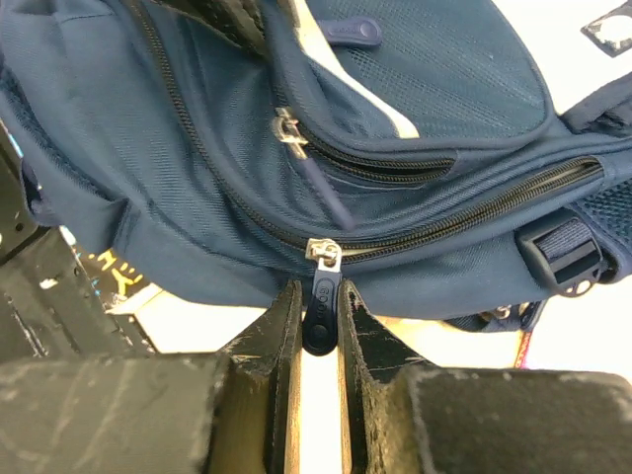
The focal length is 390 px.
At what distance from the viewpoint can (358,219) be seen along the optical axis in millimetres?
149

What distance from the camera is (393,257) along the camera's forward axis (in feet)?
0.506

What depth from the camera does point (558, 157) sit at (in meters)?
0.165

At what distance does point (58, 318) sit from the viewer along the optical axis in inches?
10.11

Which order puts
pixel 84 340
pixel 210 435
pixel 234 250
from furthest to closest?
1. pixel 84 340
2. pixel 234 250
3. pixel 210 435

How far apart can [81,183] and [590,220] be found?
221 mm

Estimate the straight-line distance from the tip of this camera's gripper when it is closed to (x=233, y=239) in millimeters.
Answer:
38

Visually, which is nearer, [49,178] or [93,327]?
[49,178]

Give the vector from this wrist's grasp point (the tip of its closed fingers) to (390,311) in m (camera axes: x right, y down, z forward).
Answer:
(0.030, 0.012, 0.018)

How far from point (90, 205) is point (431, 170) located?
0.469 ft

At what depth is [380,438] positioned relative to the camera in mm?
58

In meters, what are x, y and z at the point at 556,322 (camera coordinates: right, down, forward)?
(0.133, 0.045, 0.221)

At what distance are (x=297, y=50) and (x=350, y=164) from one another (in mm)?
41

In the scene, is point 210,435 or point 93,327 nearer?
point 210,435

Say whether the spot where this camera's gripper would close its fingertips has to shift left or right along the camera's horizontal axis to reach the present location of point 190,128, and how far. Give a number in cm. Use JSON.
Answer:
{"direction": "left", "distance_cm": 4.5}

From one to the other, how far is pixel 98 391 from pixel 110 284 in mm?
231

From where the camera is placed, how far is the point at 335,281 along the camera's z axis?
0.441 ft

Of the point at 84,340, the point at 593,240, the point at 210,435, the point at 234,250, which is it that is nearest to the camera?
the point at 210,435

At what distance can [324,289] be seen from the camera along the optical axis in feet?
0.438

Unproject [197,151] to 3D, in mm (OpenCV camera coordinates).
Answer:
(-46, -33, 139)

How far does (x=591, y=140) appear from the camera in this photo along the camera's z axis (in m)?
0.170

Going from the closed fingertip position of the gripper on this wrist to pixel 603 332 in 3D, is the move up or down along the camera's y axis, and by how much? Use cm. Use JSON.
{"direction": "down", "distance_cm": 3.3}

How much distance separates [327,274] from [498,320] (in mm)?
132

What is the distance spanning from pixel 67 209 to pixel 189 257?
67 mm

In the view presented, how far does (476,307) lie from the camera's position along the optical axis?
175mm

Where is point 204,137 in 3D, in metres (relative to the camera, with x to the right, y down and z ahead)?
(-0.041, -0.036, 0.133)
